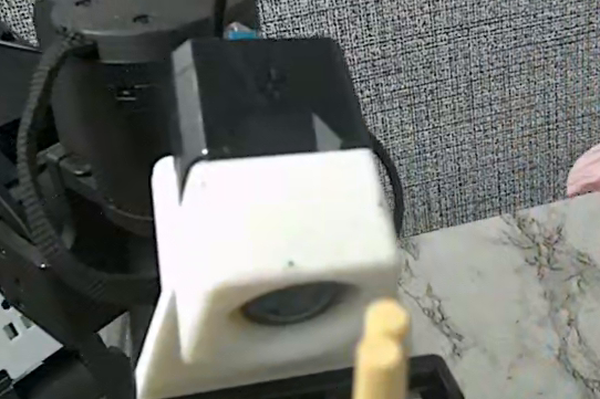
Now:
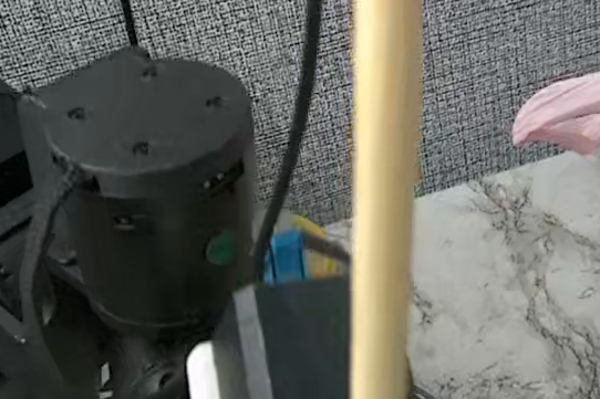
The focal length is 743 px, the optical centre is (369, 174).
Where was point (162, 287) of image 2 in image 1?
moved
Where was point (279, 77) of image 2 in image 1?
hidden
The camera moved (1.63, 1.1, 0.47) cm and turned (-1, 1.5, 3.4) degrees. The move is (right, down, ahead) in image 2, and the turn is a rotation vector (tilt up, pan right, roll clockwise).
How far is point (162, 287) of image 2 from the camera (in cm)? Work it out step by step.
Match in image 1: it moved, so can't triangulate
Depth by eye ~ 19.9 cm
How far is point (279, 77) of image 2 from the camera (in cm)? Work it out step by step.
Match in image 1: hidden, so can't triangulate
Depth by eye ~ 78.0 cm
